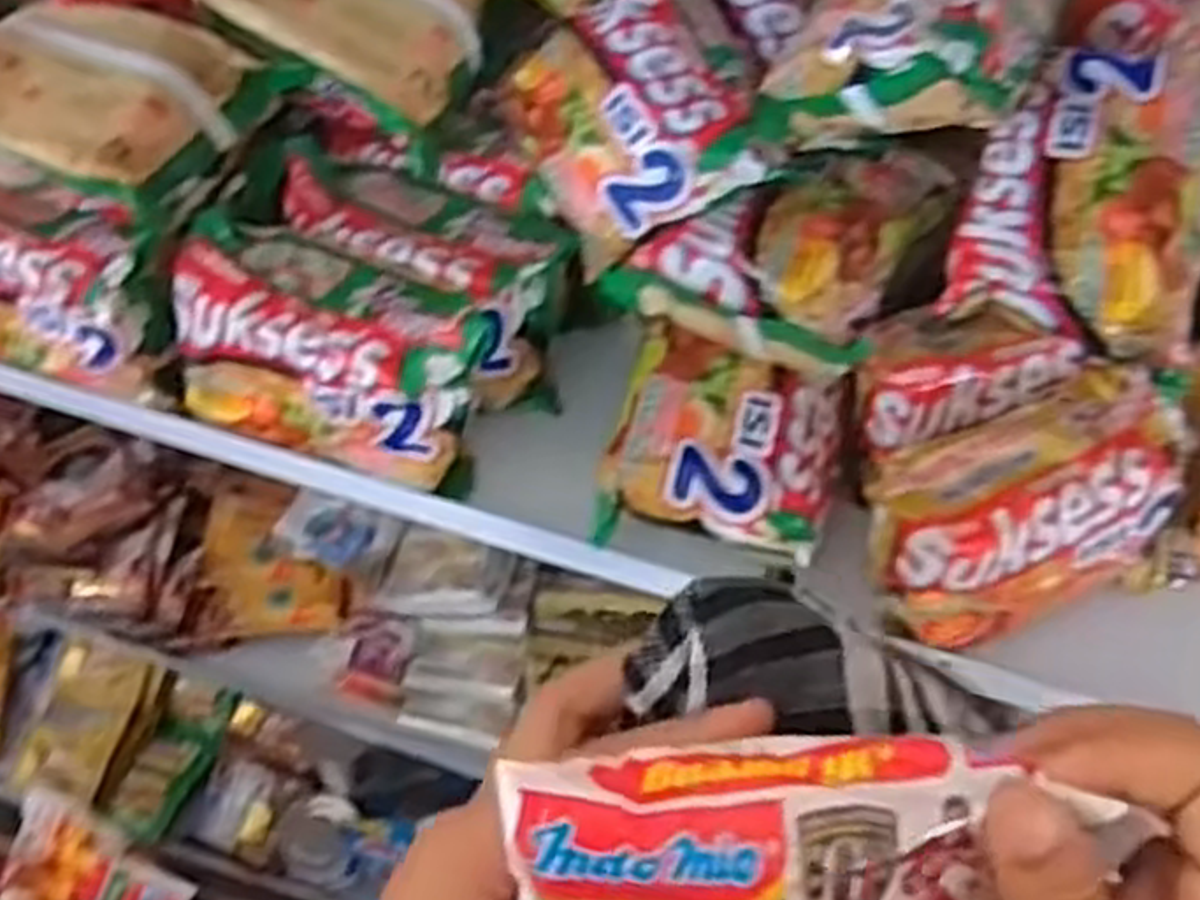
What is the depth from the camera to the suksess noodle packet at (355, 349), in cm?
58.5
